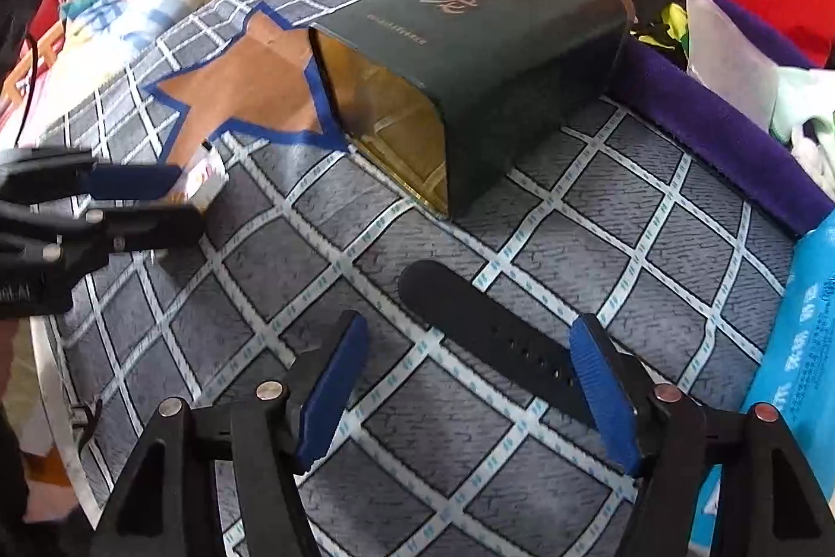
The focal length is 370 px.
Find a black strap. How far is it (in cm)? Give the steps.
Location: (520, 352)
Endpoints: (488, 365), (520, 318)
Span in the image = sqrt((520 - 488)^2 + (365 - 318)^2) = 57 px
Real span: about 1.9 cm
Depth = focal length * real span / span in the image = 370 * 1.9 / 57 = 12.3 cm
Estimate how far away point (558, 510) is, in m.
0.089
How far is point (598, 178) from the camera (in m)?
0.155
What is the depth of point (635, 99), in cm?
17.0
